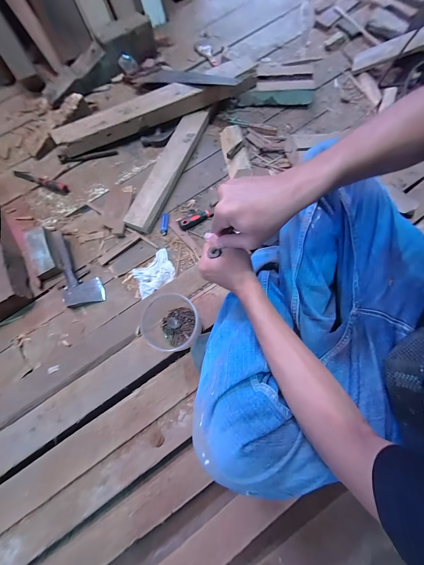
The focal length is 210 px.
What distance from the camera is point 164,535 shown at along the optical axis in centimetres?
42.9

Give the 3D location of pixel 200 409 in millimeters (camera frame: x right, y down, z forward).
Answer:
(-15, 164, 274)

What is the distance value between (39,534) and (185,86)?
1.274 m

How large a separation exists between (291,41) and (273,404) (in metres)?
1.462

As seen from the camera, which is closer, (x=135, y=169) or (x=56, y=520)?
(x=56, y=520)

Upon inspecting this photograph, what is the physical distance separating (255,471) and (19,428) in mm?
502

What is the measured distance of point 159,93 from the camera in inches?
30.78

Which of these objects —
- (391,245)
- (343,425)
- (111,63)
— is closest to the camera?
(343,425)

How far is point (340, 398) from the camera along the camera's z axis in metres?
0.244

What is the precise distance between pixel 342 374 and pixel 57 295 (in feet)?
2.518

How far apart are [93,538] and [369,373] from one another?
567 millimetres

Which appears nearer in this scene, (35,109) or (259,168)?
(259,168)

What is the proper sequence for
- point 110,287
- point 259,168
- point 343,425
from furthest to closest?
point 259,168, point 110,287, point 343,425

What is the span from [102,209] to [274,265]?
0.643 meters

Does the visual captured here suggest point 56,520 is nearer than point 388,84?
Yes

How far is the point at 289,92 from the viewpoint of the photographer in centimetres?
81.5

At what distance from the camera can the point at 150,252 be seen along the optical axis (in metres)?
0.693

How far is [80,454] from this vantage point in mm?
428

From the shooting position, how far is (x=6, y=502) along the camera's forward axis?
40.7cm

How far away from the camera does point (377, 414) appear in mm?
291

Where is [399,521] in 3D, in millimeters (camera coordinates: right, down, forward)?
(149, 189, 168)

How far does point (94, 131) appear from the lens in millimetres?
785

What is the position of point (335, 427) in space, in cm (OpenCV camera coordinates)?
(13.1, 15.4, 22.6)
